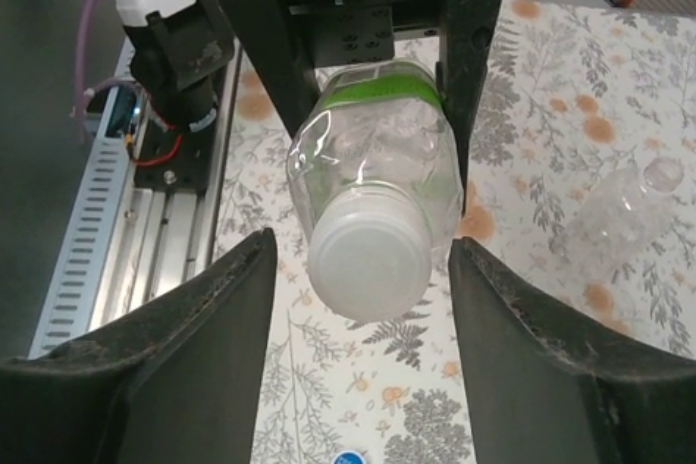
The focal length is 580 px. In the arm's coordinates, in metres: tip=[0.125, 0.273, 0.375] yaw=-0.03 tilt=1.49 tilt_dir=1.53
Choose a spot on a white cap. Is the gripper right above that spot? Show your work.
White cap: at (366, 250)
Where the gripper would land: (361, 248)
Offset right in the picture ~ 0.001 m
Offset up in the picture ~ -0.002 m
Picture right, in the arm's axes = (cos(yaw), sin(yaw)) = (cos(-0.03), sin(-0.03)) = (1.000, -0.030)
Picture up, in the arm's axes = (-sin(yaw), cos(yaw)) = (0.030, 1.000)
Move = offset right * picture right + offset up * picture up = 0.001 * (1.000, -0.030) + (-0.002) * (0.030, 1.000) = (0.001, -0.002) m
Target = tip + move = (0.125, 0.273) + (0.001, -0.002) = (0.126, 0.271) m
Length of the move = sqrt(0.001**2 + (-0.002)**2) = 0.002 m
Lined up (within 0.02 m)? 0.002 < 0.02, so yes
